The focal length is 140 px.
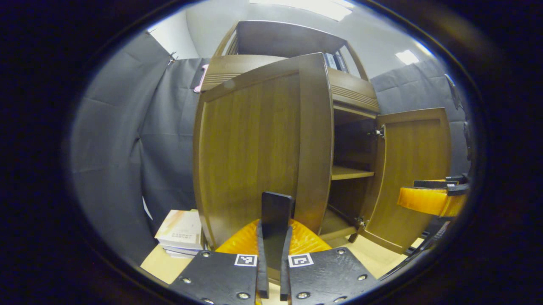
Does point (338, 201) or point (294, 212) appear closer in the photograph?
point (294, 212)

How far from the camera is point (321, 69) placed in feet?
0.393

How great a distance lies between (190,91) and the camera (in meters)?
0.743

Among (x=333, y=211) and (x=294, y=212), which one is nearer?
(x=294, y=212)

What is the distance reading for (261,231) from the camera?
0.106 m

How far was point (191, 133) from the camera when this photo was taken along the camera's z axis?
2.448 feet

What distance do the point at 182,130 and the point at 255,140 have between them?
799mm

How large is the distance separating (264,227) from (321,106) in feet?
0.494

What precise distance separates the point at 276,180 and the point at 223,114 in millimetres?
158

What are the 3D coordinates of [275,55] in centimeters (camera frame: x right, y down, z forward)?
(2.8, -71.1, 64.1)

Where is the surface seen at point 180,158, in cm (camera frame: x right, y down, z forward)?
(-57.2, 2.8, 71.8)

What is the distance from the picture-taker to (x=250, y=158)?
0.579ft

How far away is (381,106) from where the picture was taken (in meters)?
0.359

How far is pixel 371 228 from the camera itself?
341 mm

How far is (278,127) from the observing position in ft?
0.506

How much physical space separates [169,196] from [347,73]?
1205 millimetres

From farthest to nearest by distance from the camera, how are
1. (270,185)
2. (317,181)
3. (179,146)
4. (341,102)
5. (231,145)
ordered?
(179,146)
(341,102)
(231,145)
(270,185)
(317,181)

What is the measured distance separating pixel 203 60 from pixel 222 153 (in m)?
1.156

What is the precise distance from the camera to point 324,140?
0.125 metres

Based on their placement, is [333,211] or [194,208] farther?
[194,208]

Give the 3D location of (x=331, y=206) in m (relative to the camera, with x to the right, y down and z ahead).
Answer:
(0.344, 0.340, 0.669)

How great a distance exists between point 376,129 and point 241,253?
0.542 m

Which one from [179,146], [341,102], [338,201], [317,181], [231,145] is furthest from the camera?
[179,146]
